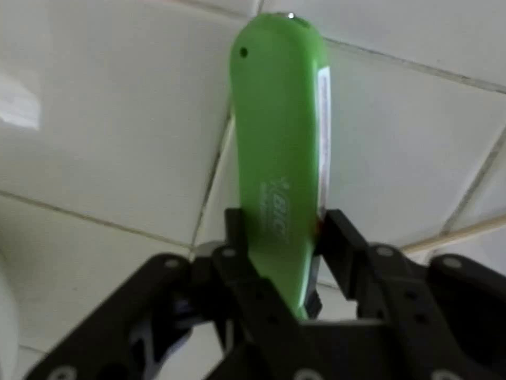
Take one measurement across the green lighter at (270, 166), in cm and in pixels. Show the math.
Physical size ≈ 3.6 cm
Edges: (238, 168), (329, 165)
Size in pixels = √((329 − 238)² + (168 − 165)²) = 91 px
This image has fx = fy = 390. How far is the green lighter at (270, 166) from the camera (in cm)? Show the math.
Distance from the camera = focal length × physical size ÷ size in pixels = 390 × 3.6 ÷ 91 = 15.4 cm
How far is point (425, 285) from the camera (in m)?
0.101
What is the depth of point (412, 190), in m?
0.179
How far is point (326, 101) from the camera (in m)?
0.136
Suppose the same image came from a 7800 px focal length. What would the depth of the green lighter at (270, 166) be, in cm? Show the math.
Distance from the camera = focal length × physical size ÷ size in pixels = 7800 × 3.6 ÷ 91 = 308.6 cm
